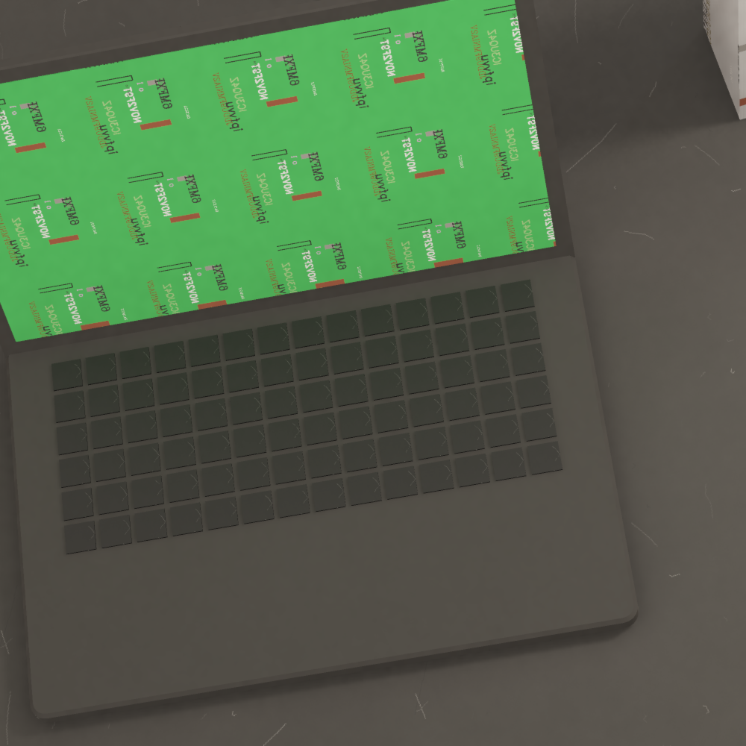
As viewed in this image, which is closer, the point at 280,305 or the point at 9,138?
the point at 9,138

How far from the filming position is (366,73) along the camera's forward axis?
4.104ft

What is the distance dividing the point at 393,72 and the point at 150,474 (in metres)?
0.253

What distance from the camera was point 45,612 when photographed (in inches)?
51.54

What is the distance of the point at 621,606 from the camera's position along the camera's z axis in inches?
49.87

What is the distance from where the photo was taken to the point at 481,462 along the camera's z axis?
1.308 metres

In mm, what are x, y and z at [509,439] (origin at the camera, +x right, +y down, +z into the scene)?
(71, 35, 1311)

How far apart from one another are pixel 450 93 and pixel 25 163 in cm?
21.8

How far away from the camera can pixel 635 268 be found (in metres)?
1.355

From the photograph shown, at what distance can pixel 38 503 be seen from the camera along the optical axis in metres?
1.335

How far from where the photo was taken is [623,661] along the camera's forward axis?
49.90 inches

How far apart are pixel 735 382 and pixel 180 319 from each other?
0.980ft

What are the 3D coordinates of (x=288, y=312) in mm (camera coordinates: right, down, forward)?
(-46, -32, 1360)

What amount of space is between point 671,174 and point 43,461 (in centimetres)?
37.4

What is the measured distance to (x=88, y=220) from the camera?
4.289 feet

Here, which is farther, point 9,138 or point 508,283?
point 508,283

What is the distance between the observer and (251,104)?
1.260 meters

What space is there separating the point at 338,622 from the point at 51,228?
253 millimetres

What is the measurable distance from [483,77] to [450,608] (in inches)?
10.57

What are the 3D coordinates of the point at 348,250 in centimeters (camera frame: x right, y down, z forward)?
(-1.3, -6.5, 133.6)
